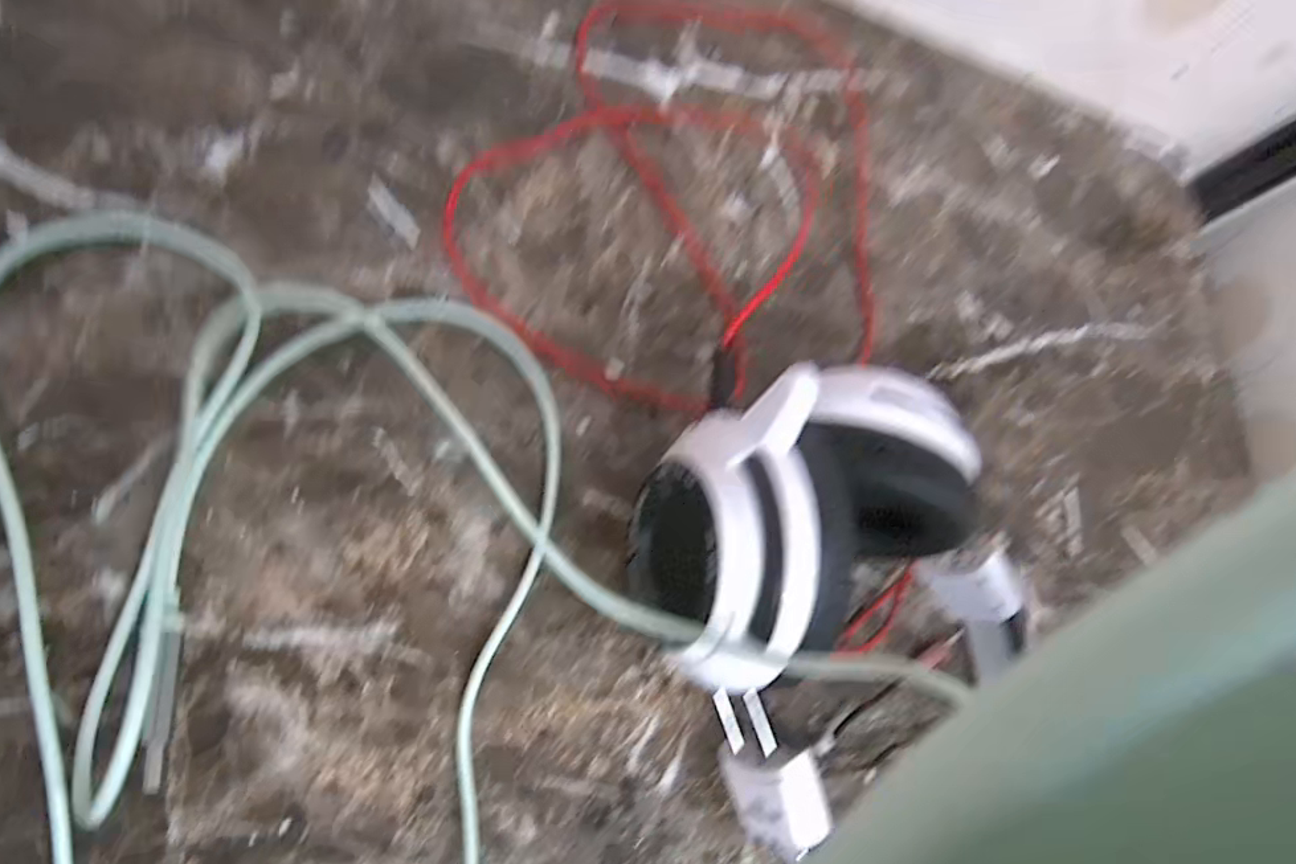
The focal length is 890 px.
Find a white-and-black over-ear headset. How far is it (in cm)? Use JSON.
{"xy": [802, 484], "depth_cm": 30.8}
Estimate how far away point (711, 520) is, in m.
0.31
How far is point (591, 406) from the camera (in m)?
0.38
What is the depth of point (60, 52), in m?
0.30
